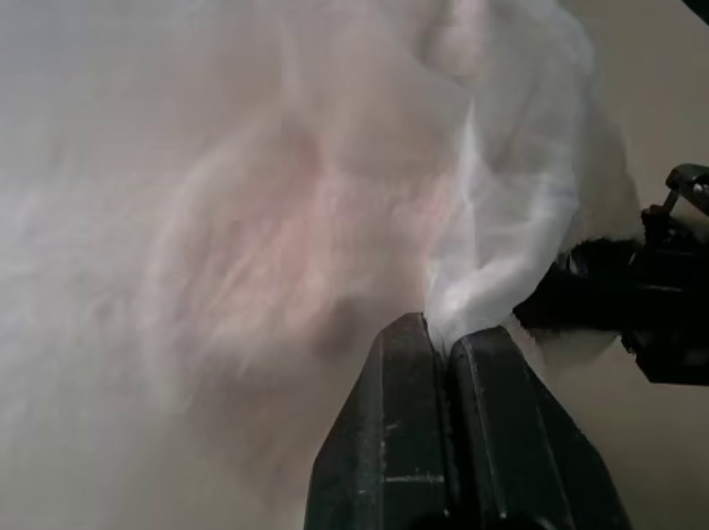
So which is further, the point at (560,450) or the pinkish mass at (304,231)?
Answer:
the pinkish mass at (304,231)
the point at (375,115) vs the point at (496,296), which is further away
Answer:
the point at (375,115)
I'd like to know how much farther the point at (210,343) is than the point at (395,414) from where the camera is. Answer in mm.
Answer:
33 millimetres
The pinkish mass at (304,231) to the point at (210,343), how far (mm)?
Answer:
25 millimetres
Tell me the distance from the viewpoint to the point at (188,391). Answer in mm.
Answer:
99 millimetres
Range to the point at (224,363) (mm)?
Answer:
99 millimetres
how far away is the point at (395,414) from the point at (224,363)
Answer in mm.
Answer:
42 millimetres
